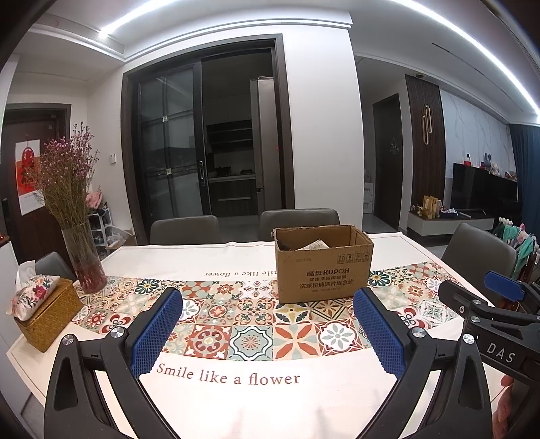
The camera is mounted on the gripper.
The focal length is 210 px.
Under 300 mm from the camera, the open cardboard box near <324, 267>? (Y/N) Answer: N
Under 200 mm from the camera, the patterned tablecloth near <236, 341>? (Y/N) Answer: N
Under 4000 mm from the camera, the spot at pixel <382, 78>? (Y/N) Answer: Y
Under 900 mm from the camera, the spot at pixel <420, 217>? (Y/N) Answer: N
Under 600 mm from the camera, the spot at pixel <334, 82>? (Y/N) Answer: N
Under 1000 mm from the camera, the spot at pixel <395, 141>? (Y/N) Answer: N
